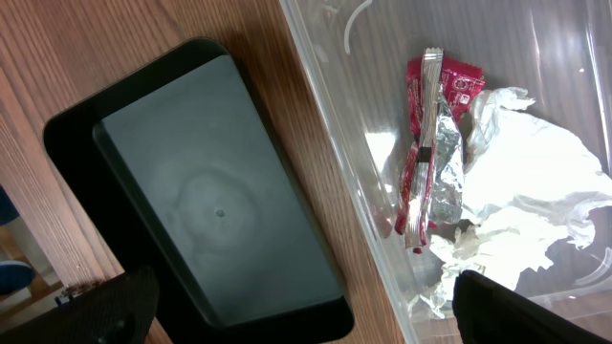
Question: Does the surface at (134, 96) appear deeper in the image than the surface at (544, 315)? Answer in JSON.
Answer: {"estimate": true}

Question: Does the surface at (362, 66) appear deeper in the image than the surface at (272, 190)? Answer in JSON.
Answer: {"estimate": false}

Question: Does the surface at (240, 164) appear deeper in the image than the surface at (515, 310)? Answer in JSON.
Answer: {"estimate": true}

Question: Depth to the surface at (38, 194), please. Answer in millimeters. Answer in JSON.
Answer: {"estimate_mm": 329}

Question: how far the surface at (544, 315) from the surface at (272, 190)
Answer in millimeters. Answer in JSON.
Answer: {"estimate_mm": 233}

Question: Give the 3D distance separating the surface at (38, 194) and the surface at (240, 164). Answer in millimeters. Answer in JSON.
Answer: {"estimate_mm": 235}

